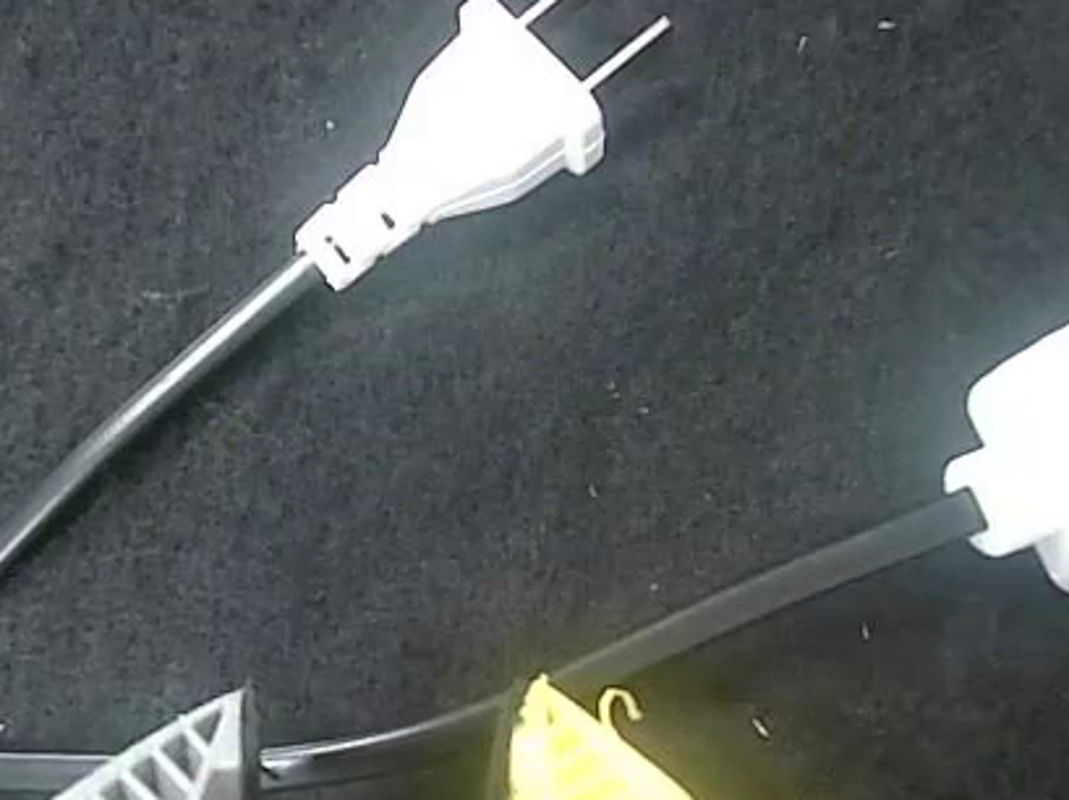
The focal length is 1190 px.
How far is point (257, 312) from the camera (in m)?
0.156
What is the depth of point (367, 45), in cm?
16.3
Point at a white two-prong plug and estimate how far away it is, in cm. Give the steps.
Location: (497, 113)
Edge pixels: (415, 85), (544, 179)
Span in pixels = sqrt((544 - 415)**2 + (179 - 85)**2) = 160 px
True span ~ 2.0 cm
Depth = focal length * true span / span in pixels = 1190 * 2.0 / 160 = 14.9 cm
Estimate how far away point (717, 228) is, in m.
0.152
